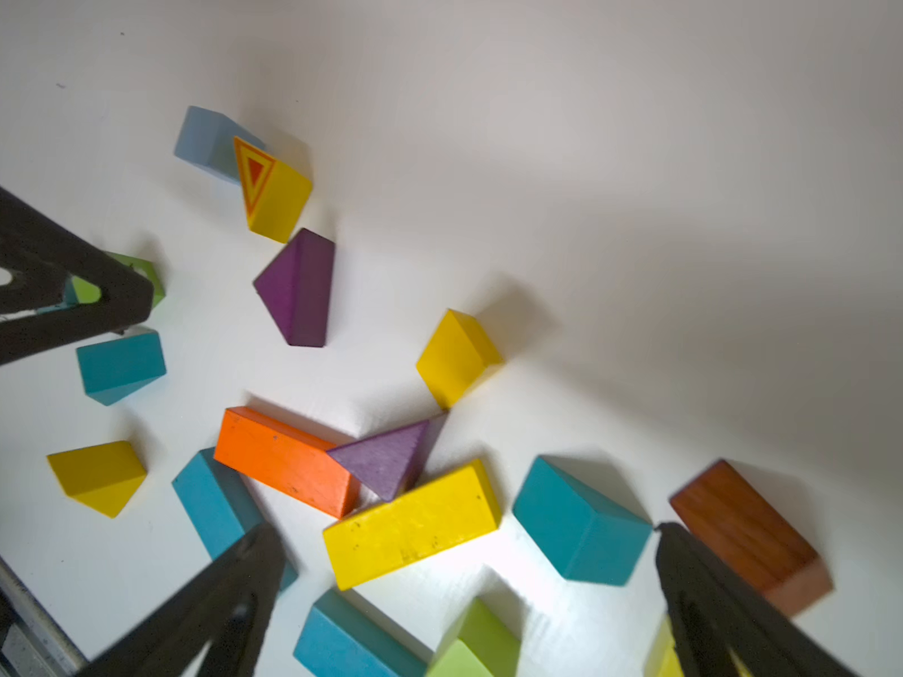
Operator: Is the fingertip distance to the yellow bar at <411, 527> shorter than 7.6 in?
Robot: yes
Operator: In the gripper's camera frame: up or down to point at the green cube at <478, 641>?
Robot: down
Operator: I'd like the distance from the camera to the teal block at <581, 521>. Round it.
Robot: approximately 6 in
Operator: how much left or right till im lined up with the teal block at <581, 521>
Round it.
Robot: right: 2 in
Operator: Looking at this photo, what's the depth of the green cube at <478, 641>? Round it.
Robot: approximately 6 in
